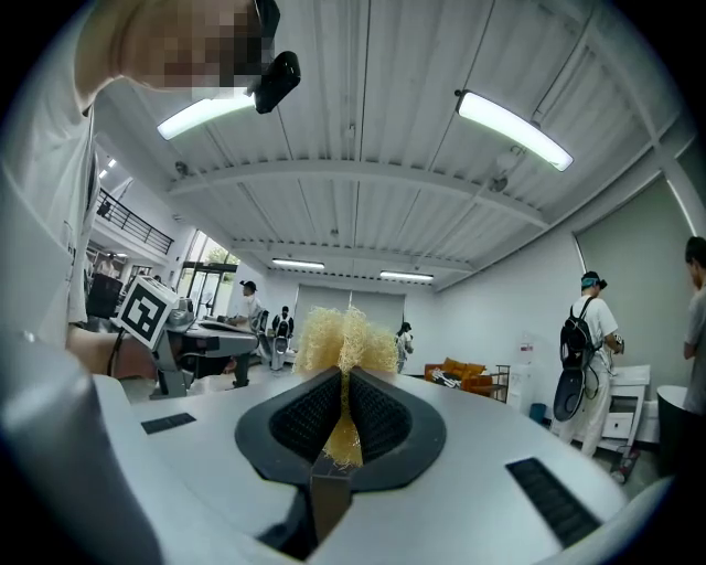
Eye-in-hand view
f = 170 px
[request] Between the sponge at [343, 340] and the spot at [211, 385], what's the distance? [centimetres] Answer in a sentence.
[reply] Taking depth into account, the sponge at [343, 340] and the spot at [211, 385] are 324 centimetres apart.
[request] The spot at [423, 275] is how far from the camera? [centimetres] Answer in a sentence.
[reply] Along the camera's viewing axis, the spot at [423, 275] is 356 centimetres out.
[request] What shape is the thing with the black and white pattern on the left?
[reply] It's cube-shaped, with flat square faces.
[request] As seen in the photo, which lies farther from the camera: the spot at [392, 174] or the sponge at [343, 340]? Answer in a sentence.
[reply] From the camera's viewpoint, the farther of the spot at [392, 174] and the sponge at [343, 340] is the spot at [392, 174].
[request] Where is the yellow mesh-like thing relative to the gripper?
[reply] Between the two black jaws
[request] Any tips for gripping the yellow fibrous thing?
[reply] Squeeze gently, it looks soft and squashable
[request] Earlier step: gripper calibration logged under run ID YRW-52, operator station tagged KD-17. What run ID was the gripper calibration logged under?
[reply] The gripper calibration was logged under run ID YRW-52.
